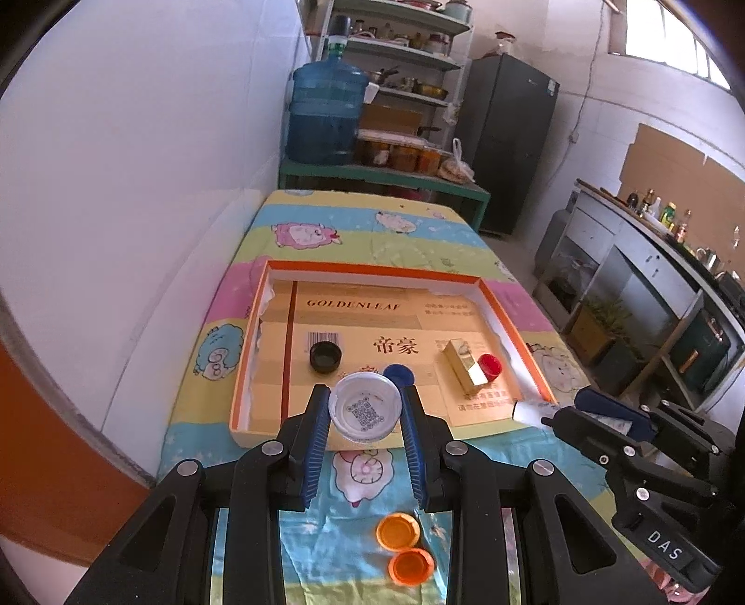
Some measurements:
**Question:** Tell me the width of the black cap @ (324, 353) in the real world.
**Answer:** 3.0cm

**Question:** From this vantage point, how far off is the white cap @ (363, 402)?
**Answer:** 12.0cm

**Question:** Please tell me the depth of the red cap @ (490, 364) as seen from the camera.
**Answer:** 29.8cm

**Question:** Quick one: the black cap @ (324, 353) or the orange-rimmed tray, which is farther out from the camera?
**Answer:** the orange-rimmed tray

